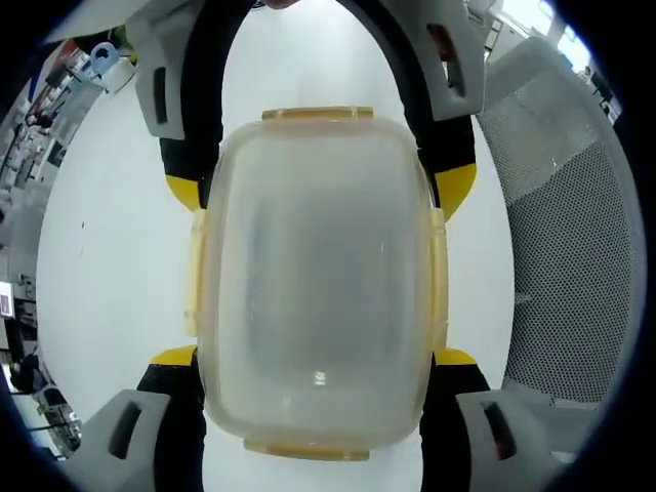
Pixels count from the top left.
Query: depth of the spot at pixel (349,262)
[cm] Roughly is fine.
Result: Depth: 14 cm.
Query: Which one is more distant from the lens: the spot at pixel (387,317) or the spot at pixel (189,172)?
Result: The spot at pixel (387,317) is further.
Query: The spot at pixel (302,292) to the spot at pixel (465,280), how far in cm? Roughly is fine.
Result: 13 cm
